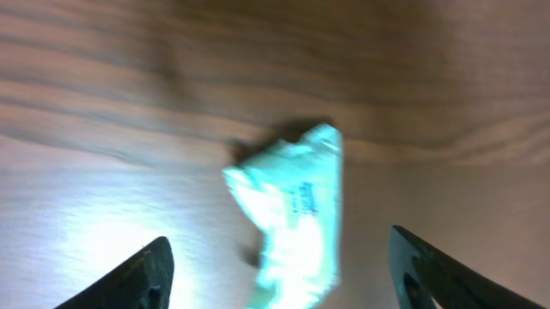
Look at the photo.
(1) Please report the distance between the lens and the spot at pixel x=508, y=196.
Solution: 11.3in
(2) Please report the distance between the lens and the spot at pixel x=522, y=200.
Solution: 11.6in
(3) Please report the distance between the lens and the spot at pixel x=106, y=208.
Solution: 6.2in
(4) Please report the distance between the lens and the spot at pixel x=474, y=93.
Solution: 9.2in
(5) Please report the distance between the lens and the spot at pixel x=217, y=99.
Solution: 6.5in
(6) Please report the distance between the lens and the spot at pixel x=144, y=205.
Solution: 6.5in
